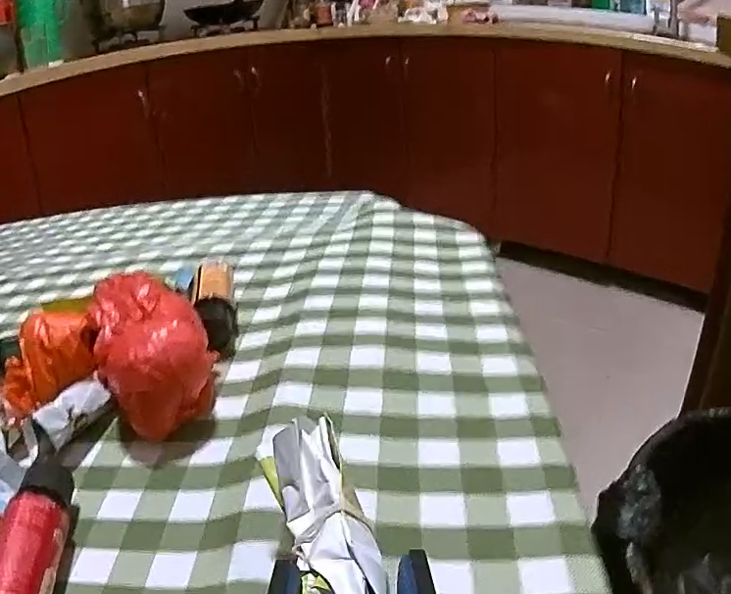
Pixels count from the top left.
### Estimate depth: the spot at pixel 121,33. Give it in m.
1.72 m

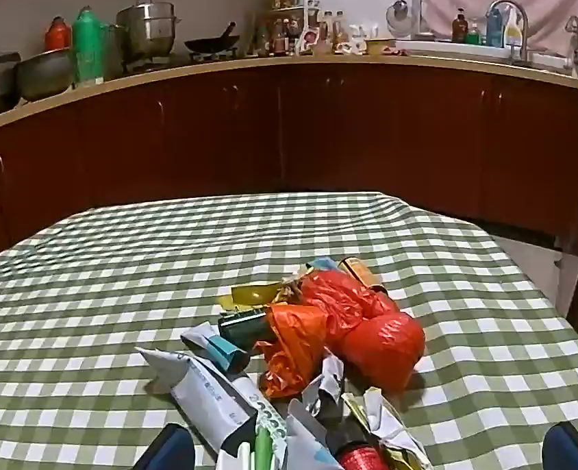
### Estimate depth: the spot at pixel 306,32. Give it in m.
2.27 m

